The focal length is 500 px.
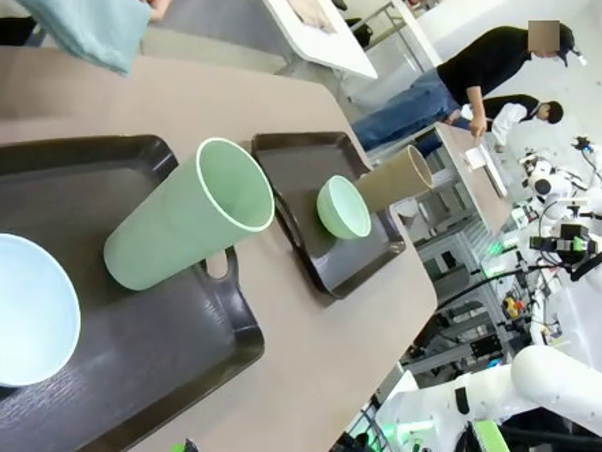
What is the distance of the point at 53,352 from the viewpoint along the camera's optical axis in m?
0.363

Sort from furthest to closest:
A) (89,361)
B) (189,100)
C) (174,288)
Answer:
1. (189,100)
2. (174,288)
3. (89,361)

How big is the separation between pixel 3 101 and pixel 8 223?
14.6cm

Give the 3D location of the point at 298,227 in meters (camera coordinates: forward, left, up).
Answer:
(0.851, 0.005, -0.002)

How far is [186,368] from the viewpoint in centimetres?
52.5

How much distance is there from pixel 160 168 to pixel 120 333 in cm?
24.6

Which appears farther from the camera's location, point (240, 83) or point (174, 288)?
point (240, 83)

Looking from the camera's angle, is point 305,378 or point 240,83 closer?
point 305,378

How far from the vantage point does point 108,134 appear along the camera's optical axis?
0.586m

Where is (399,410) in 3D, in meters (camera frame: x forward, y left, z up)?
(1.057, -0.225, -0.416)

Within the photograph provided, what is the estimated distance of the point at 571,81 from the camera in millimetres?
3576

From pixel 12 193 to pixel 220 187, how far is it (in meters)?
0.210

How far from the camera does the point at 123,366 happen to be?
45.3cm

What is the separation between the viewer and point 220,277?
2.079 feet

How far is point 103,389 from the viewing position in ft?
1.372

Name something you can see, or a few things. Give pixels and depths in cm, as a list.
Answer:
- blue bowl (7, 309): 34.7 cm

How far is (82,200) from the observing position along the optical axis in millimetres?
501

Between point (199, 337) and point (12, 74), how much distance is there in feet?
1.257
